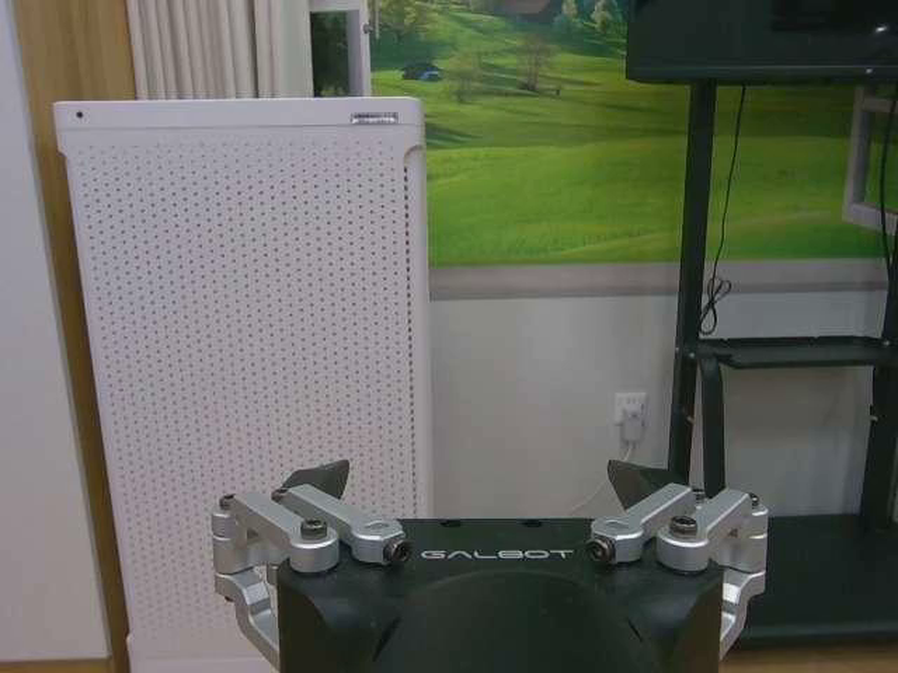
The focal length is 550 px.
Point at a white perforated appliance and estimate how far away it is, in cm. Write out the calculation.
Location: (246, 351)
Edge pixels: (97, 388), (430, 381)
Size in pixels = √((430 − 97)² + (388 − 381)²) = 333 px
Actual size ≈ 55.1 cm
Distance = focal length × actual size ÷ size in pixels = 550 × 55.1 ÷ 333 = 91.0 cm
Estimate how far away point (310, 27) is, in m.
1.264
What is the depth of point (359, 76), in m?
1.286
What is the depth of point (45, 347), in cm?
91.4
